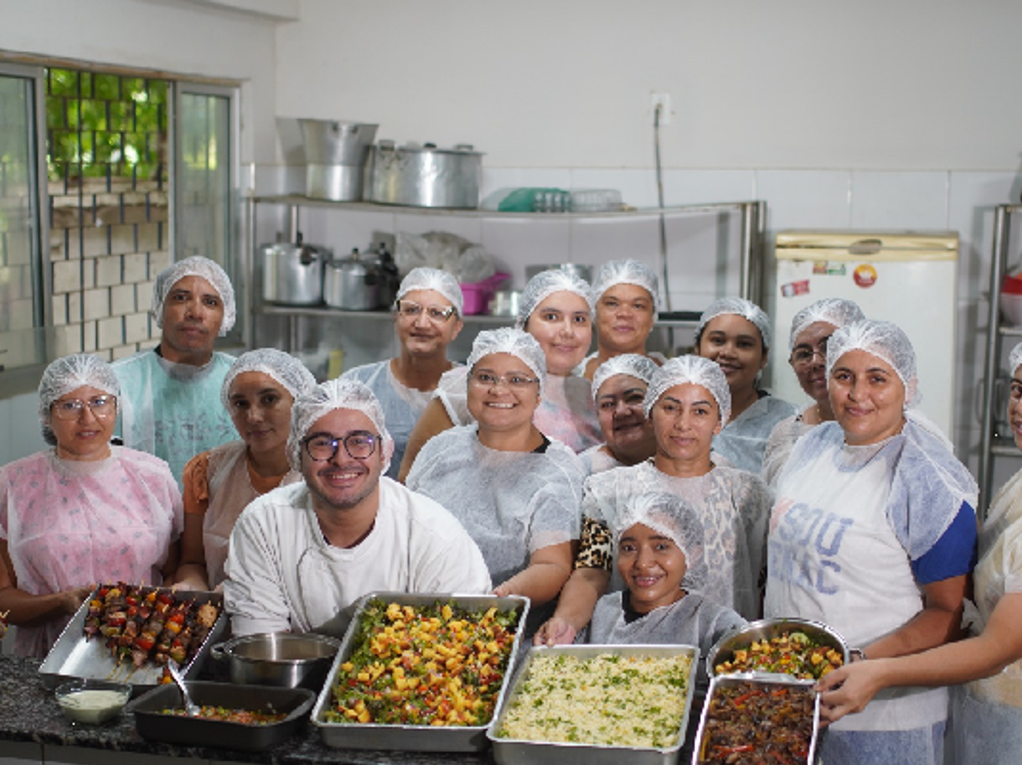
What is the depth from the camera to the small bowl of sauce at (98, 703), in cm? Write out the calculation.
Opposite edges: (55, 694), (128, 701)
True span across the view ≈ 15.2 cm
Span in the image = √((128 - 55)² + (701 - 694)²) = 73 px
Focal length ≈ 1250 px
Depth = focal length · true span / span in the image = 1250 · 15.2 / 73 = 260.3 cm
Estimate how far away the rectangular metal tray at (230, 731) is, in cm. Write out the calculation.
Opposite edges: (130, 705), (308, 719)
True span across the view ≈ 35.2 cm
Span in the image = √((308 - 130)² + (719 - 705)²) = 179 px
Depth = focal length · true span / span in the image = 1250 · 35.2 / 179 = 245.8 cm
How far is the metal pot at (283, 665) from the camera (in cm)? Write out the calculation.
Opposite edges: (212, 652), (332, 664)
True span across the view ≈ 26.3 cm
Span in the image = √((332 - 212)² + (664 - 652)²) = 121 px
Depth = focal length · true span / span in the image = 1250 · 26.3 / 121 = 271.7 cm
